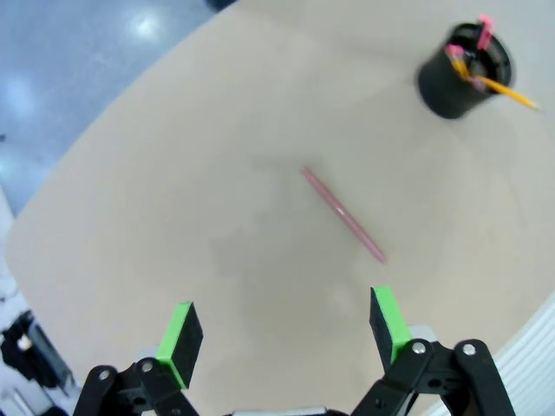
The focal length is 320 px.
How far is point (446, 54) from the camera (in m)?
0.252
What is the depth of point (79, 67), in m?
1.351
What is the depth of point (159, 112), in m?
0.362
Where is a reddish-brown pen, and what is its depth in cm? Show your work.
Pixel: (344, 214)
Endpoints: (303, 168), (385, 262)
Span in pixels = √((385 - 303)² + (262 - 168)²) = 125 px
Real span ≈ 14.4 cm
Distance from the camera = focal length · real span / span in pixels = 320 · 14.4 / 125 = 36.9 cm
